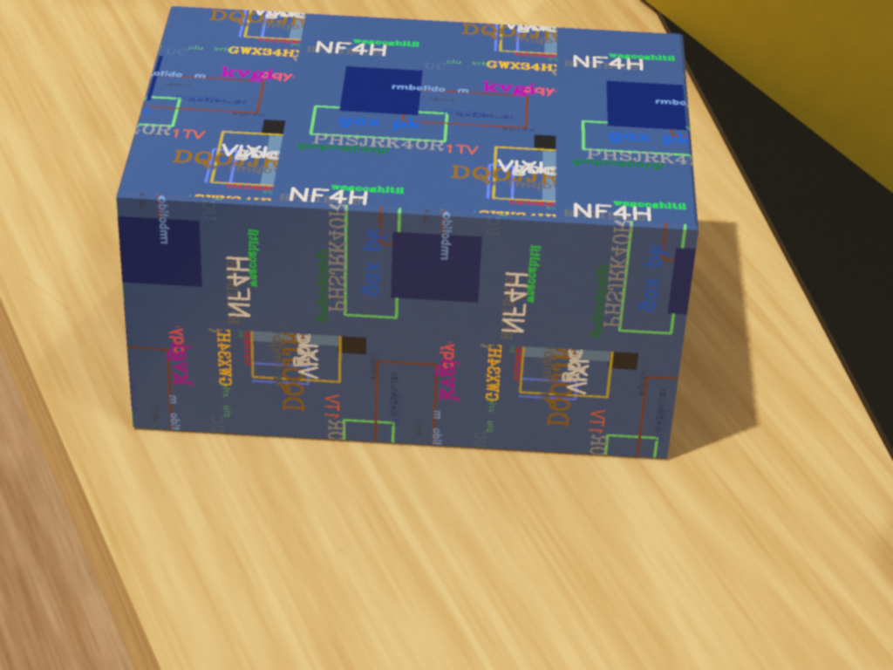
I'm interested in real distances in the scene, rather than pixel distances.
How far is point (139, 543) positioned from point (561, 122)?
0.130 m

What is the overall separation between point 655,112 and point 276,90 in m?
0.085

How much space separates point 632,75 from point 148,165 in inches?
4.48

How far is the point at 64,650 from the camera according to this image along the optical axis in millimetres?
1390

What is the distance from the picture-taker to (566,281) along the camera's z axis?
1.480 feet

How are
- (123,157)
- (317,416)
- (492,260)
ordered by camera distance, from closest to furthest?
(492,260)
(317,416)
(123,157)

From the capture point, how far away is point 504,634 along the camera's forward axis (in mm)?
438

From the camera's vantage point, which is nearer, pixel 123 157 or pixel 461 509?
pixel 461 509

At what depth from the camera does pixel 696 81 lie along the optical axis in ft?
1.983

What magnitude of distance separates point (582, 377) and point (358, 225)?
62 millimetres

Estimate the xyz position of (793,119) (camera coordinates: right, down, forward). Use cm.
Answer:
(9.6, -6.0, 59.0)

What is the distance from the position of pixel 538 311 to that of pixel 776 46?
0.551 ft

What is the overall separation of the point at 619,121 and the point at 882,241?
0.108 metres

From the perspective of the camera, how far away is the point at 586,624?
441mm

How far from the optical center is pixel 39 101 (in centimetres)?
58.7

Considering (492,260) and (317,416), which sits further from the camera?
(317,416)

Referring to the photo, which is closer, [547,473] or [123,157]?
[547,473]

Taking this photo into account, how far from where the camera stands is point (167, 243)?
0.450 meters

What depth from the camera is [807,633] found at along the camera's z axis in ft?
1.448

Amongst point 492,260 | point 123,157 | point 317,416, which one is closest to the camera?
point 492,260

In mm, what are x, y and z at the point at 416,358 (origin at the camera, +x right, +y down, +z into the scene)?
(-7, 5, 466)

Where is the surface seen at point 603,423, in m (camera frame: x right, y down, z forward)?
(0.035, 0.020, 0.475)

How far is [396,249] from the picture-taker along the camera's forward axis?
1.469ft
